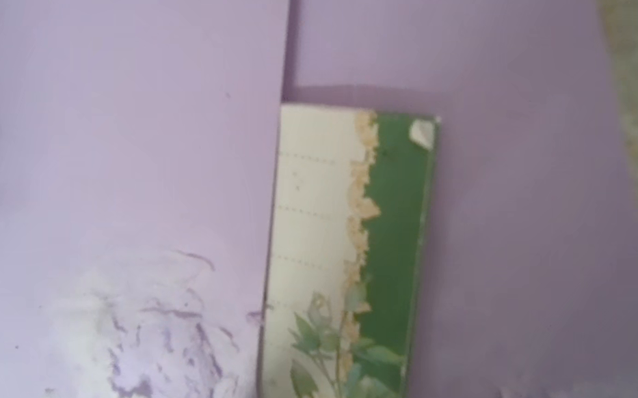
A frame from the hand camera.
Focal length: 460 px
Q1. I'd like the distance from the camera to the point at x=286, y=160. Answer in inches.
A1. 3.2 in

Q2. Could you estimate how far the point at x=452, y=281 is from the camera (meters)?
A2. 0.081 m

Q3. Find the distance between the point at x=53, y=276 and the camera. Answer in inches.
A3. 4.1 in

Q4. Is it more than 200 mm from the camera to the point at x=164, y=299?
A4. Nope

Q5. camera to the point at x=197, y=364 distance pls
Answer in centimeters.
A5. 9.9 cm

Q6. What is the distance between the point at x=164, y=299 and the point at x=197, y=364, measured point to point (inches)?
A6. 0.6 in

